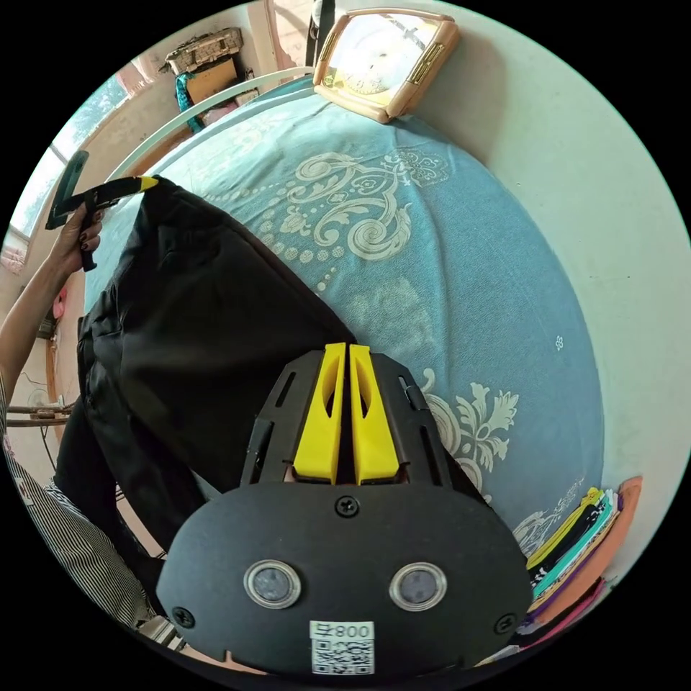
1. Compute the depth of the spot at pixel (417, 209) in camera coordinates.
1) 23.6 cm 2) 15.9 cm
1)
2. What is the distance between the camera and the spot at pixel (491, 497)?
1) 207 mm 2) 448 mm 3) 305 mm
1)
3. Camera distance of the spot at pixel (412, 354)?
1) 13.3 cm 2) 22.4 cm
2)
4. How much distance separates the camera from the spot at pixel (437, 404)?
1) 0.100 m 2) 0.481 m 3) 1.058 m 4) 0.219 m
4)
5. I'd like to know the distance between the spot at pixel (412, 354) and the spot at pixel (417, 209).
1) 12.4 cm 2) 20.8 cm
2)
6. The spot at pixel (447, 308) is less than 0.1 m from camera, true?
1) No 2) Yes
1)
